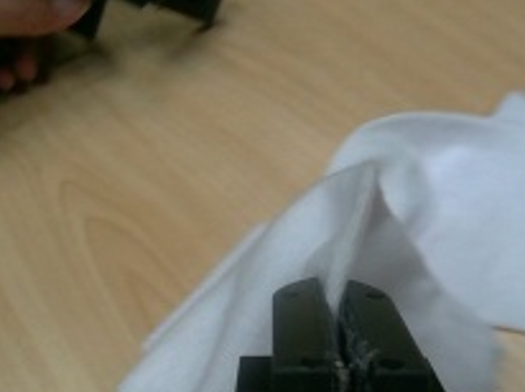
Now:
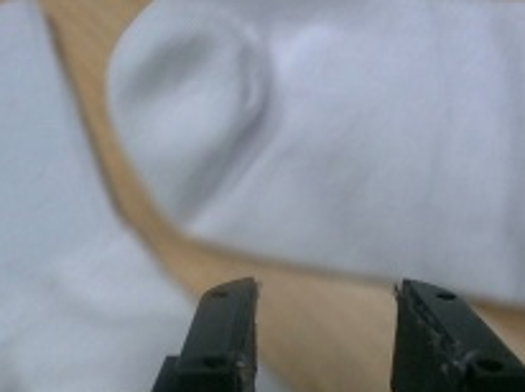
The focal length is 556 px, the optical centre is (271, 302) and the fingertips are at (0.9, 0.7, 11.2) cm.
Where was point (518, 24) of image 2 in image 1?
out of view
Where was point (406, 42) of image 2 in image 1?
out of view
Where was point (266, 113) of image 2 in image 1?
[423, 208]
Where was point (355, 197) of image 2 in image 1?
[490, 269]
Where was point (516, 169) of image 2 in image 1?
out of view
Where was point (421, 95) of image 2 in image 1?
out of view
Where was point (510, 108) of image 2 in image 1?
out of view
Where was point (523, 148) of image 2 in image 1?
out of view
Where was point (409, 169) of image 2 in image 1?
out of view
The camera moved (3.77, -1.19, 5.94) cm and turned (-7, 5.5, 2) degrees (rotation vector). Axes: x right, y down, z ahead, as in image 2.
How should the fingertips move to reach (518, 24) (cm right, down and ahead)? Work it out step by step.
Same point in image 1: out of view, so can't triangulate
Estimated depth: about 14.7 cm
Right of the camera = (x - centre x) * depth / focal length = (518 - 271) * 14.7 / 556 = 6.5 cm
Down from the camera = (y - centre y) * depth / focal length = (24 - 302) * 14.7 / 556 = -7.3 cm
Offset = (right, down, depth) - fingertips = (6.5, -7.3, 14.7) - (0.9, 0.7, 11.2) = (5.6, -8.0, 3.5) cm
Between the fingers? no
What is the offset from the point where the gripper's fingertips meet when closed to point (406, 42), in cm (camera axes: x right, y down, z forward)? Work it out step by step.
Same point in image 1: out of view, so can't triangulate
Estimated depth: about 15.4 cm
Right of the camera = (x - centre x) * depth / focal length = (406 - 271) * 15.4 / 556 = 3.7 cm
Down from the camera = (y - centre y) * depth / focal length = (42 - 302) * 15.4 / 556 = -7.2 cm
Offset = (right, down, depth) - fingertips = (3.7, -7.2, 15.4) - (0.9, 0.7, 11.2) = (2.8, -7.9, 4.2) cm
Between the fingers? no
